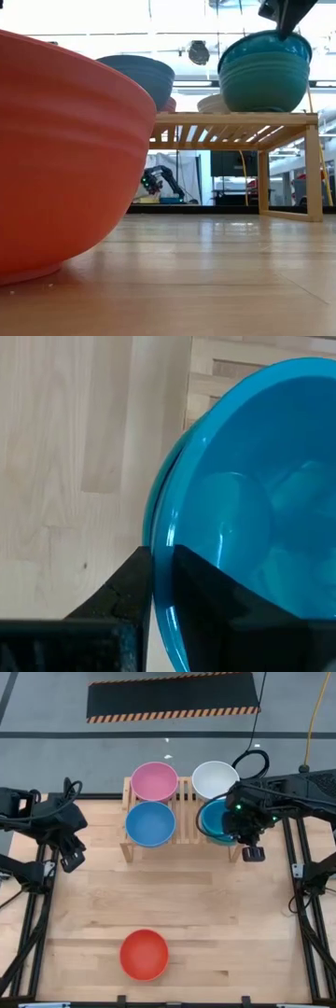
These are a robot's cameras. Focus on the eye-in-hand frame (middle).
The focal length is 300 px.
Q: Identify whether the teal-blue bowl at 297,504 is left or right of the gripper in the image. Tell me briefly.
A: Right!
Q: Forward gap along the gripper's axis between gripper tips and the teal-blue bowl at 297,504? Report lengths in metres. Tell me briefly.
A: The teal-blue bowl at 297,504: 0.061 meters.
